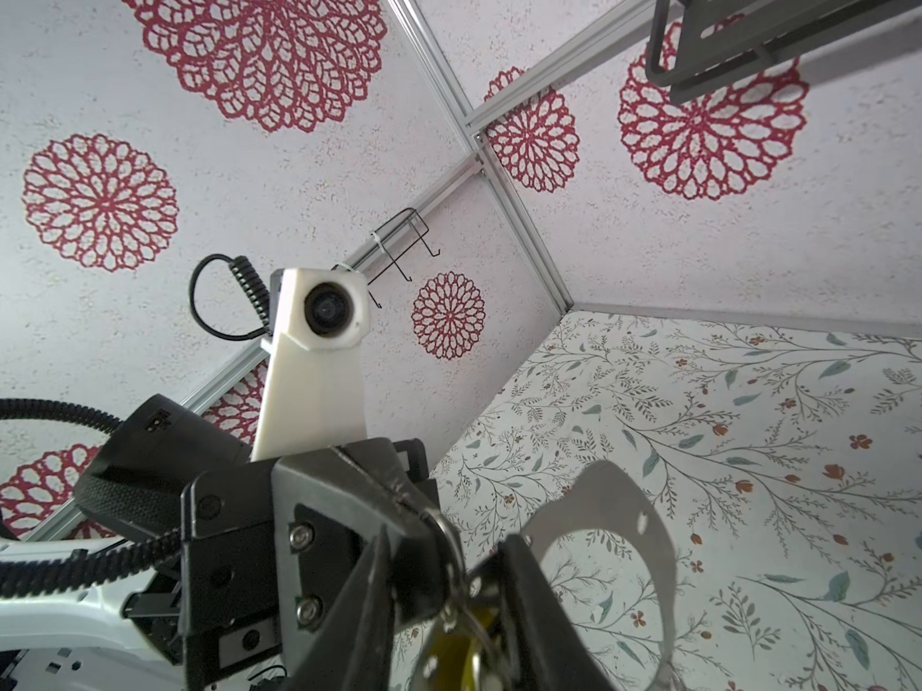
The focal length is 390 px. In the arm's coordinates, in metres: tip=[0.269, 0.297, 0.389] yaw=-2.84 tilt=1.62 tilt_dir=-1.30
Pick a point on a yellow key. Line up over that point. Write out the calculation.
Yellow key: pixel (450, 653)
Where the gripper would land: (444, 556)
Gap right in the image ≈ -0.006 m
Gap up in the image ≈ -0.013 m
Image right, in the arm's axes = (cos(yaw), sin(yaw)) = (cos(-2.84), sin(-2.84)) = (-0.955, -0.297)
Image up, in the arm's axes = (-sin(yaw), cos(yaw)) = (0.297, -0.955)
Move = gap right · image right + gap up · image up = -0.006 · (-0.955, -0.297) + (-0.013) · (0.297, -0.955) = (0.002, 0.014) m
New position = tip + move = (0.269, 0.297) + (0.002, 0.014) = (0.271, 0.311) m
Distance to move = √(0.002² + 0.014²) = 0.014 m
Already lined up (within 0.02 m)? 0.014 < 0.02, so yes
